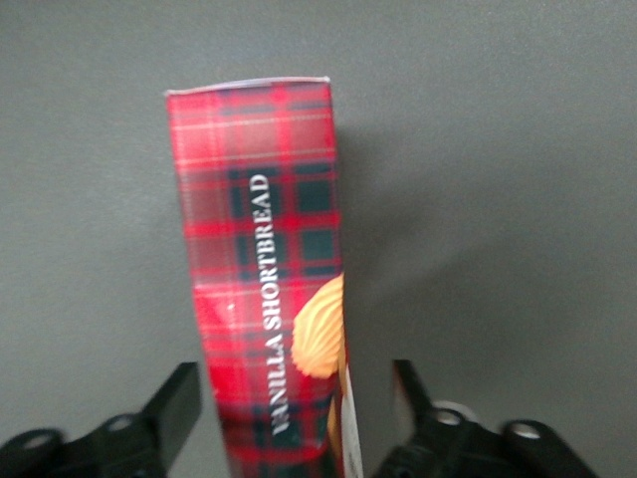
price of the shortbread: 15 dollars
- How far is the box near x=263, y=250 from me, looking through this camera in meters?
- 0.103 meters
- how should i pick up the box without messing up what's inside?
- hold it gently by its sides and don't squeeze hard, so the biscuits don't break.
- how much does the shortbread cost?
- 15 dollars
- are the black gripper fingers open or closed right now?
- open, spread apart
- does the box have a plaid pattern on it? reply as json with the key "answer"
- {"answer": "yes"}
